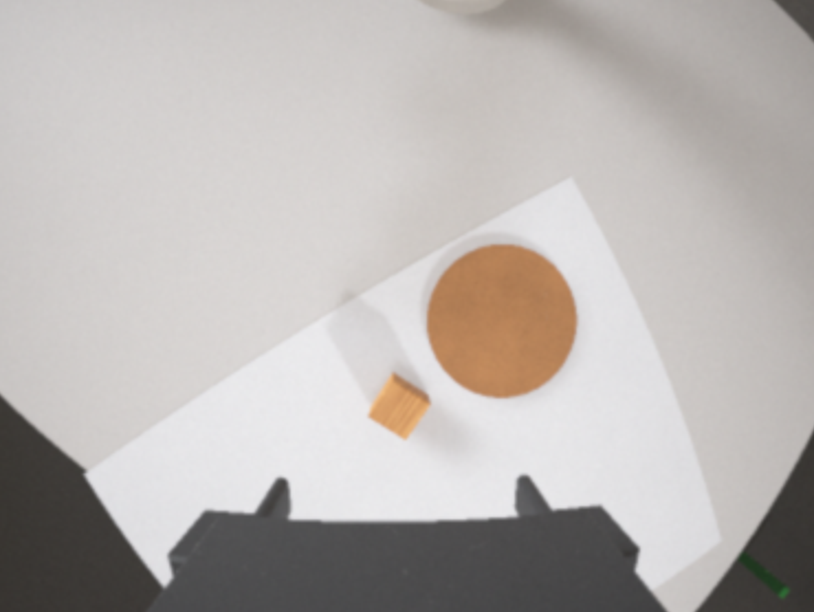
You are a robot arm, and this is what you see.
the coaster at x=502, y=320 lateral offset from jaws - right 0.066 m
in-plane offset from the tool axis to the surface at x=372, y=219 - left 0.019 m / up 0.113 m
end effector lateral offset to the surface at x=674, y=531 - right 0.229 m
